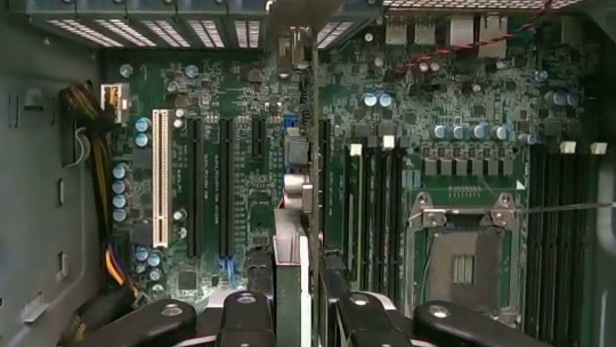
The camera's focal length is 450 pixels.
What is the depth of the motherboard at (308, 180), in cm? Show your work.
Actual size ~ 31.2 cm
Edge pixels: (113, 179), (588, 183)
Size in the image = sqrt((588 - 113)**2 + (183 - 179)**2) = 475 px
Distance from the camera = focal length * actual size / size in the image = 450 * 31.2 / 475 = 29.6 cm
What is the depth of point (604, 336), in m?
0.296
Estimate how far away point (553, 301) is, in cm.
30.0
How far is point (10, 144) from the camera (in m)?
0.185
